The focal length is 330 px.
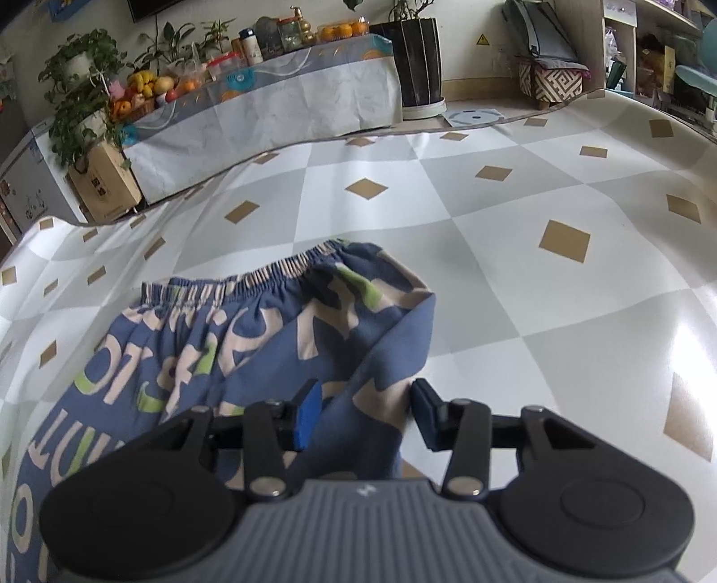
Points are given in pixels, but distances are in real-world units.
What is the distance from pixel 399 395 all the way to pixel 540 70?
5.416ft

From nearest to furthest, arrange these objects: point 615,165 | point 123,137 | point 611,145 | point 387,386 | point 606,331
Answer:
point 387,386, point 606,331, point 615,165, point 611,145, point 123,137

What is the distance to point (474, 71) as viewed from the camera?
135.2 centimetres

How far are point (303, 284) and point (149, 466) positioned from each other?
0.787 ft

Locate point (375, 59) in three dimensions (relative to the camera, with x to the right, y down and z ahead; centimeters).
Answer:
(3.6, -98.3, 104.5)

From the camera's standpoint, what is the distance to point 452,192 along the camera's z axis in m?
0.387

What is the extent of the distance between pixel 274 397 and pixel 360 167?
375mm

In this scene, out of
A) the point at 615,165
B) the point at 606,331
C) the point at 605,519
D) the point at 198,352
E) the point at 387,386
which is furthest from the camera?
the point at 615,165

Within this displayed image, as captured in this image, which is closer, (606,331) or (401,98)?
(606,331)

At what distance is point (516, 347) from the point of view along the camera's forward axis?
0.189 meters

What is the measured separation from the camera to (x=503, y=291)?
0.238 metres

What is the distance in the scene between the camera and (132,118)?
3.462 ft

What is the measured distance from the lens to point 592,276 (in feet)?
0.717

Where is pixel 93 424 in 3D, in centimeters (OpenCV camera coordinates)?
(-23.4, 9.8, 20.1)

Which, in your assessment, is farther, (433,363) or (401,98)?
(401,98)

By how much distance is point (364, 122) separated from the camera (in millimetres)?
1242

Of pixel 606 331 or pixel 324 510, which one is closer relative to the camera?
pixel 324 510

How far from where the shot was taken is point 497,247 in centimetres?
28.1

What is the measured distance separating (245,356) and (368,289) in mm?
109

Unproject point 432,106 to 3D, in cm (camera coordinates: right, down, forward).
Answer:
(29.0, -89.2, 125.1)

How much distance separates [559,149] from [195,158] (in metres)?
1.388

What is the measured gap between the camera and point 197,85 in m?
1.083

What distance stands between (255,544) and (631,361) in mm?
210
